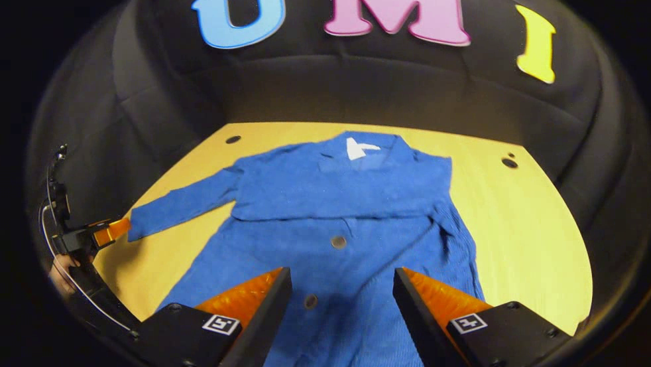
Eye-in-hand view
1. Would pixel (378, 83) be farther from the viewpoint than pixel (224, 109)?
A. No B. Yes
A
2. Would pixel (166, 97) be farther from the viewpoint than pixel (299, 49)?
A. Yes B. No
A
3. Would pixel (264, 117) be farther from the viewpoint than pixel (354, 36)?
A. Yes B. No
A
